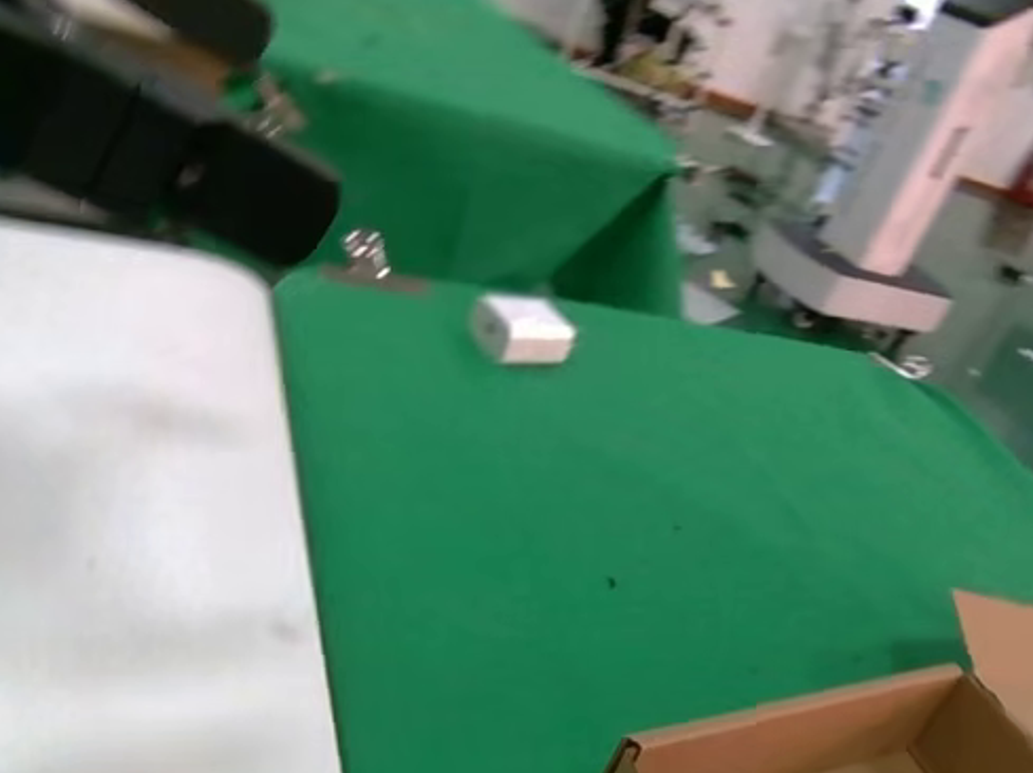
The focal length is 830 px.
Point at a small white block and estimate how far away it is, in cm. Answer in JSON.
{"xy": [524, 330], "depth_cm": 54.2}
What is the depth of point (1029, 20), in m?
2.56
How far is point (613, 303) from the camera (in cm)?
126.4
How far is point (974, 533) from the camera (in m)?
0.59
